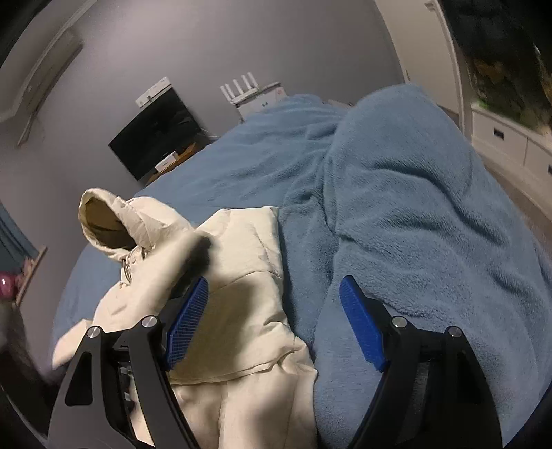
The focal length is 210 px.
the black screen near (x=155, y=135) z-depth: 52.0 inches.
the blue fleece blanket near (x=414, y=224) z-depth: 5.9 inches.
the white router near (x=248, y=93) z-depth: 52.6 inches.
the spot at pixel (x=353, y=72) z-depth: 54.0 inches.
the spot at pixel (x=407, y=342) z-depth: 2.2 inches.
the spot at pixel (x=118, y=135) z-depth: 47.7 inches.
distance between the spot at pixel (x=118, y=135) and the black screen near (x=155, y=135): 13.2 inches.
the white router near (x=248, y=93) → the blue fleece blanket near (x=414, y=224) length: 61.7 inches.
